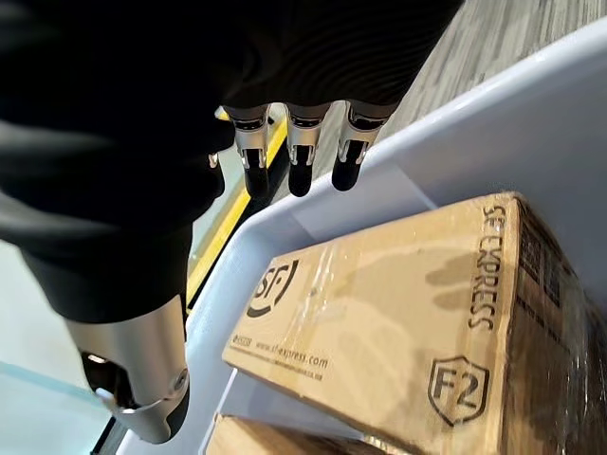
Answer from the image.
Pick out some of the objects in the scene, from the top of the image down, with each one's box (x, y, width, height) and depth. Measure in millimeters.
white plastic bin: [119, 19, 488, 436], 122 mm
brown cardboard box: [224, 193, 362, 261], 129 mm

